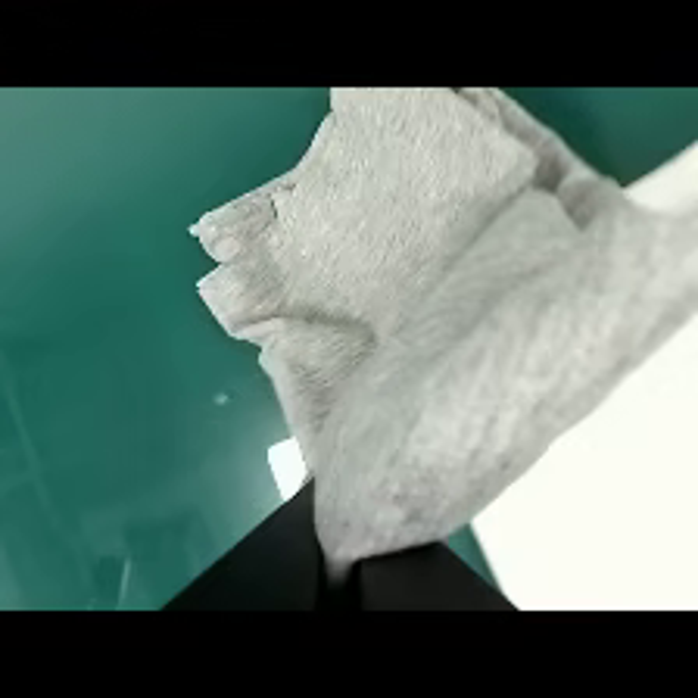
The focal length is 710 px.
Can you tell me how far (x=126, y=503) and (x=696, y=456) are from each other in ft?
0.967

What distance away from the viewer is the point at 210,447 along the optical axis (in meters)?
0.388

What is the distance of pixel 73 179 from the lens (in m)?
0.411

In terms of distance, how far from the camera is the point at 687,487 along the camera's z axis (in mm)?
327

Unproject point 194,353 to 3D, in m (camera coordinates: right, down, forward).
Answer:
(-0.059, -0.019, 0.388)

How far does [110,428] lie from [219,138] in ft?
0.567

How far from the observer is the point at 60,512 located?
42.7cm

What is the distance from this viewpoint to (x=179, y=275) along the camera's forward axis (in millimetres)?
394

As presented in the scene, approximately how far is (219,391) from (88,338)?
0.091 metres

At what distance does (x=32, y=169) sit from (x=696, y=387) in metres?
0.372

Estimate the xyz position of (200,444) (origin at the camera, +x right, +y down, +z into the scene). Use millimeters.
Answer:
(-56, 31, 390)

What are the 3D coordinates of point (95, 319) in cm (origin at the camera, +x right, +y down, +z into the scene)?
(-12.0, -4.0, 41.3)

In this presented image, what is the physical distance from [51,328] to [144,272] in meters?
0.071

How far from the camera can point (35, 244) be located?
1.381ft

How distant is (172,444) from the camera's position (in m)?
0.396

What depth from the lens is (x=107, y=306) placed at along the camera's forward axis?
410mm

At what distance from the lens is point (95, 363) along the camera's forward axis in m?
0.411

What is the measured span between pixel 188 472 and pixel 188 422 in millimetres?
28
